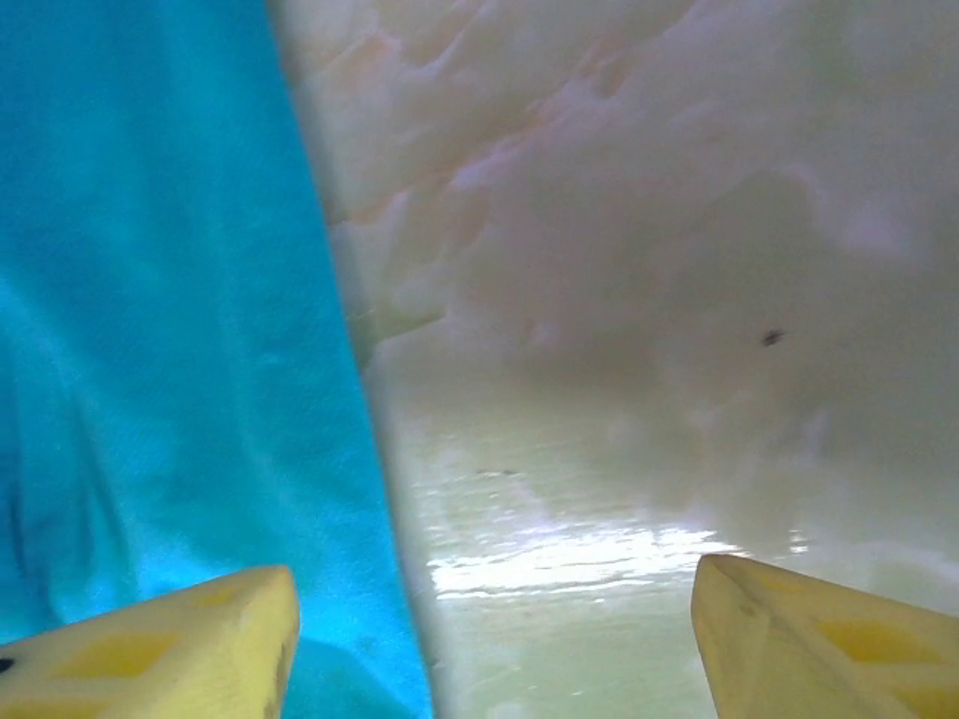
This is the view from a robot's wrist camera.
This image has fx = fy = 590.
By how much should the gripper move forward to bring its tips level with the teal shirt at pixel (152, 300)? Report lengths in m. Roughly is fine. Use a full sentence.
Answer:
The axial distance from the jaws to the teal shirt at pixel (152, 300) is 0.07 m.
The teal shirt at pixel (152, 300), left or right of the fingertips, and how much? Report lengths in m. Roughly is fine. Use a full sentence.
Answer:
The side-to-side move that centers the gripper on the teal shirt at pixel (152, 300) is 0.09 m to the left.
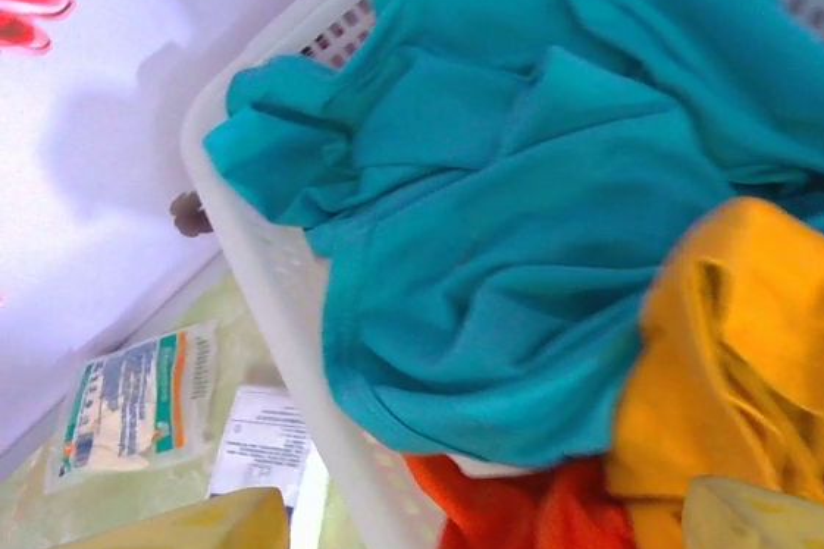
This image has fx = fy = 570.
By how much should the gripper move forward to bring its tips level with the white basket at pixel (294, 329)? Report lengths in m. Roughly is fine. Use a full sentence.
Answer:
The axial distance from the jaws to the white basket at pixel (294, 329) is 0.14 m.
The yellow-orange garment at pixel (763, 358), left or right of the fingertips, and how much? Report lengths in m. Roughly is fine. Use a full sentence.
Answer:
The side-to-side move that centers the gripper on the yellow-orange garment at pixel (763, 358) is 0.07 m to the right.
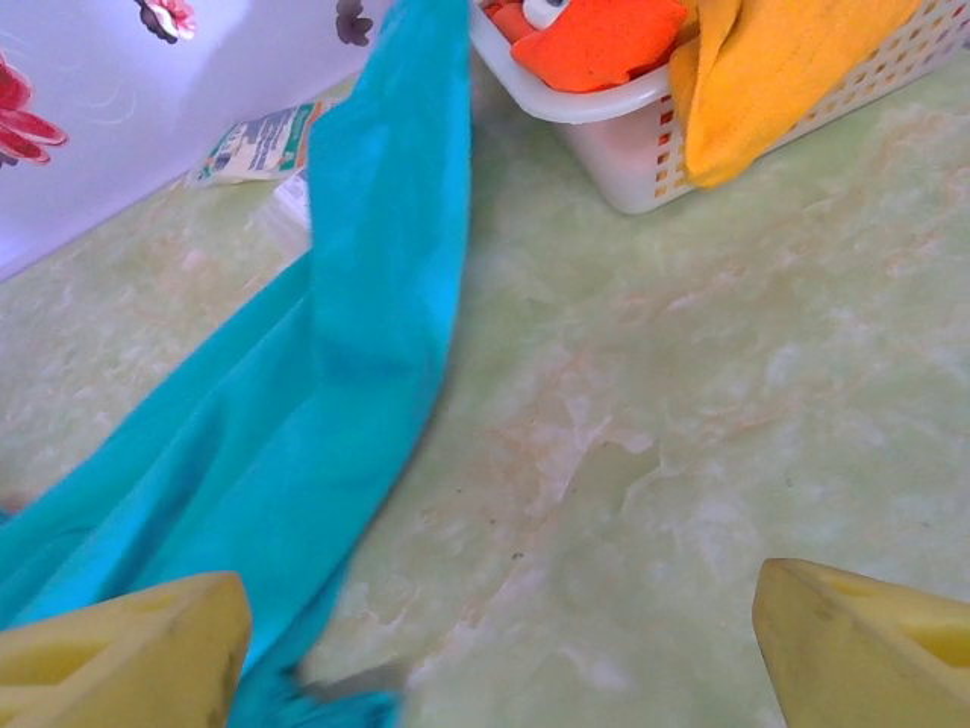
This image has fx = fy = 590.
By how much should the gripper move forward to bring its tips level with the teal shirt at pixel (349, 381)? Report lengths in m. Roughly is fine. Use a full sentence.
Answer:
The axial distance from the jaws to the teal shirt at pixel (349, 381) is 0.19 m.
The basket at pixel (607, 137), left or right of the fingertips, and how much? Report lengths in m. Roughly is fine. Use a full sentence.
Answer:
The side-to-side move that centers the gripper on the basket at pixel (607, 137) is 0.05 m to the right.
